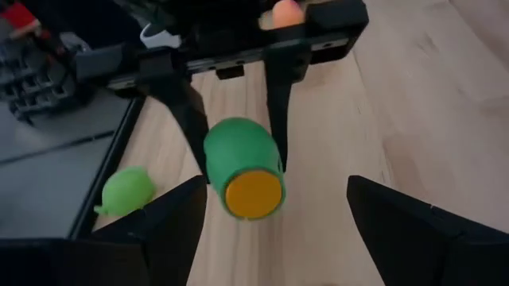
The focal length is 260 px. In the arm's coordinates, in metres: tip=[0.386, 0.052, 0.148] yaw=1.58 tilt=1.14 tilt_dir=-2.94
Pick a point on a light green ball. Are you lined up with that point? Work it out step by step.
Light green ball: at (130, 187)
Going straight down, the gripper lands at: (337, 284)
Gap right in the picture ~ -0.228 m
Gap up in the picture ~ 0.123 m
Picture right, in the arm's axes = (cos(yaw), sin(yaw)) = (cos(1.58), sin(1.58)) = (-0.009, 1.000)
Picture up, in the arm's axes = (-sin(yaw), cos(yaw)) = (-1.000, -0.009)
Move = gap right * picture right + gap up * picture up = -0.228 * (-0.009, 1.000) + 0.123 * (-1.000, -0.009) = (-0.121, -0.229) m
New position = tip + move = (0.386, 0.052) + (-0.121, -0.229) = (0.265, -0.177) m
Length of the move = sqrt((-0.121)**2 + (-0.229)**2) = 0.259 m
Lined up (within 0.02 m)? 0.259 >= 0.02, so no
